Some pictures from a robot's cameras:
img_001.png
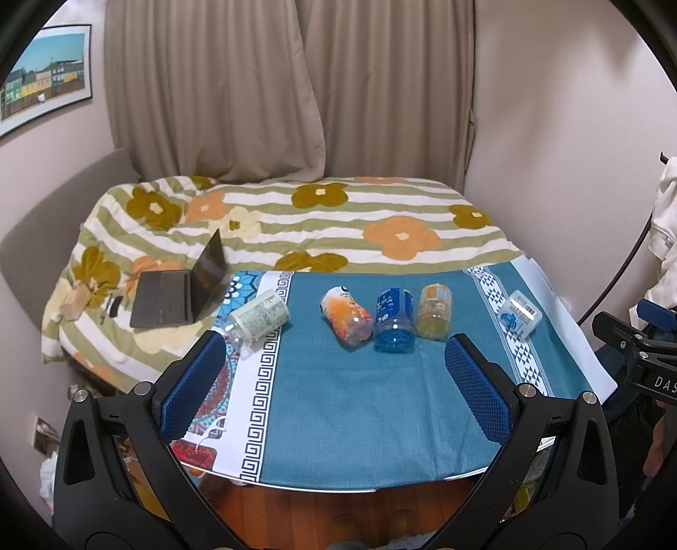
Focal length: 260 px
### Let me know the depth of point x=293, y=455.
10.3 inches

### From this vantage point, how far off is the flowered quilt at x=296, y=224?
41.2 inches

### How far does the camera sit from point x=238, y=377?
13.9 inches

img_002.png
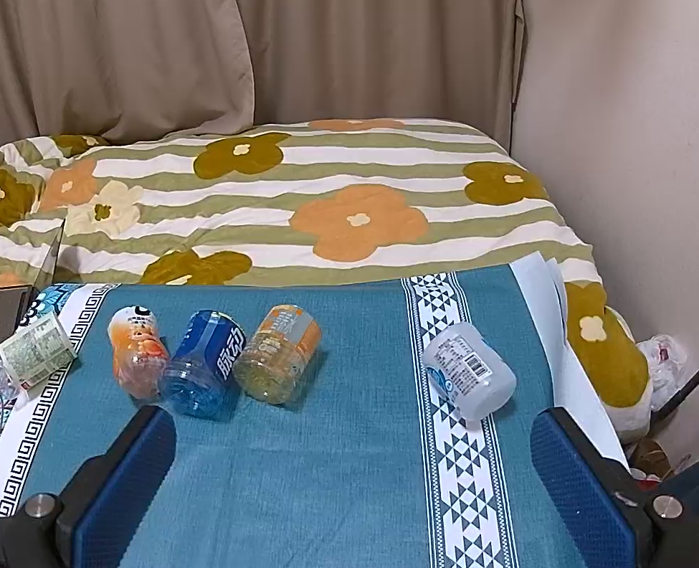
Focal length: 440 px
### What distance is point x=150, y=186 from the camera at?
44.0 inches

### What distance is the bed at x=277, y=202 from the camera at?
40.2 inches

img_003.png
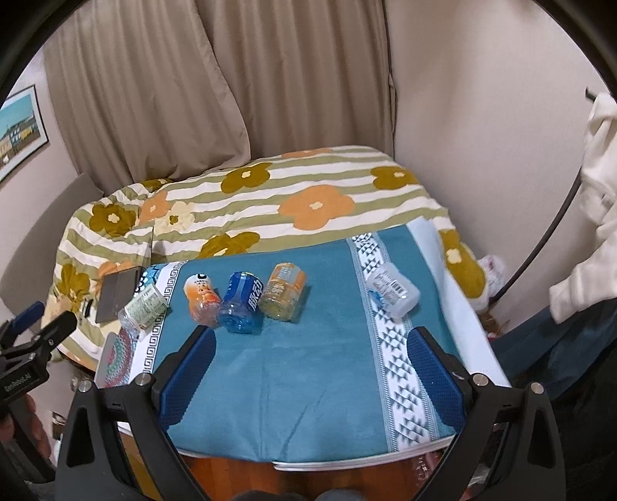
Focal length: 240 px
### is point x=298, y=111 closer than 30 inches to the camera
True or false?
false

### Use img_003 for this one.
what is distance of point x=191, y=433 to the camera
10.2 inches

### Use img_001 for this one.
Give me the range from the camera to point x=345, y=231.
39.4 inches

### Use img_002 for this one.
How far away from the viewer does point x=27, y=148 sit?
48.6 inches

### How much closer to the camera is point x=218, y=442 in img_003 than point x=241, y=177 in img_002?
33.6 inches

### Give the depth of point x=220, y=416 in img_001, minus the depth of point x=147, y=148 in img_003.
-33.9 inches

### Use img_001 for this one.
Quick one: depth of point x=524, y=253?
31.9 inches

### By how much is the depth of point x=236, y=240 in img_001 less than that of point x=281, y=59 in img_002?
15.4 inches

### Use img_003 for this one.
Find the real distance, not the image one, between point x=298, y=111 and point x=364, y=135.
18.2 inches

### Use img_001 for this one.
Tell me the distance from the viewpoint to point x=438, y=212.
44.2 inches

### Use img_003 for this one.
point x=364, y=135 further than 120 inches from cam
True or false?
false

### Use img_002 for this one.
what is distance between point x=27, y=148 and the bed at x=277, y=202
42.1 inches

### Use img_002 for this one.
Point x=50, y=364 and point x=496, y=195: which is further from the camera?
point x=496, y=195

